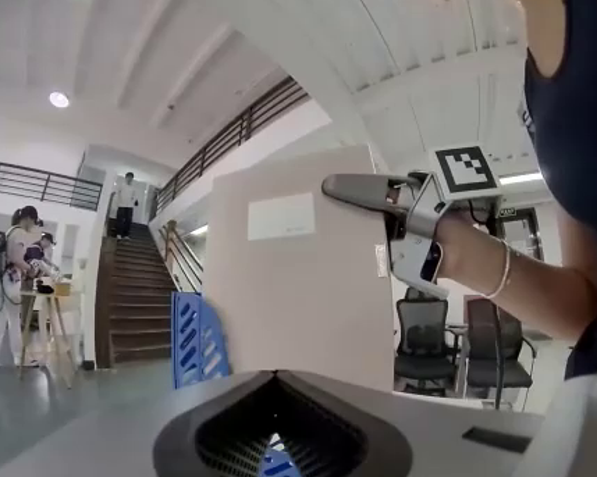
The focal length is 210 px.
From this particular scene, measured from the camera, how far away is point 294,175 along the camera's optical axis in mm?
283

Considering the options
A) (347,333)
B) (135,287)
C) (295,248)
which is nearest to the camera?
(347,333)

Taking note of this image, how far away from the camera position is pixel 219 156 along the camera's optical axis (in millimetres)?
3537

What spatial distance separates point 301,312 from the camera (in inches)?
8.90

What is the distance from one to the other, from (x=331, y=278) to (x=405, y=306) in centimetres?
223.7

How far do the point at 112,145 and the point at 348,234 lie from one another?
786.4 centimetres

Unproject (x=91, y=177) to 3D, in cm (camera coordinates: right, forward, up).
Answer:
(-660.4, 488.5, 223.9)

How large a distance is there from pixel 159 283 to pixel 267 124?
316.2 cm

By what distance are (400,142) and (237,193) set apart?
288.5cm

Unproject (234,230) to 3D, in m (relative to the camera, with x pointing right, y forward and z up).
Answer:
(-0.090, 0.287, 0.013)

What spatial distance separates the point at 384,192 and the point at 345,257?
0.267ft

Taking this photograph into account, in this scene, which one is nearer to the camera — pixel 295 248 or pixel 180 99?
pixel 295 248

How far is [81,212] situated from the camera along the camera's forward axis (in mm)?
3907

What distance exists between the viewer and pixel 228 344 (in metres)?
0.242

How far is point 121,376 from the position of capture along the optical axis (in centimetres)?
125.0

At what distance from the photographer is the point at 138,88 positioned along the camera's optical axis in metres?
4.497

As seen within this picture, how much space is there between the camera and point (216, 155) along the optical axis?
366.5 centimetres

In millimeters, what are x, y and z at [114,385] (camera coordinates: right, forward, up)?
(-1486, 1069, -1181)

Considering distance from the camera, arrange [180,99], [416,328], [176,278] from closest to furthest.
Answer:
[416,328] → [176,278] → [180,99]

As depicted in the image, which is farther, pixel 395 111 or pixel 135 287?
pixel 135 287

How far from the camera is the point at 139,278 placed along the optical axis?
295.4 centimetres

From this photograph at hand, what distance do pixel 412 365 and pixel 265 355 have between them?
6.846 ft

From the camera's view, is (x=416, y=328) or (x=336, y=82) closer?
(x=336, y=82)
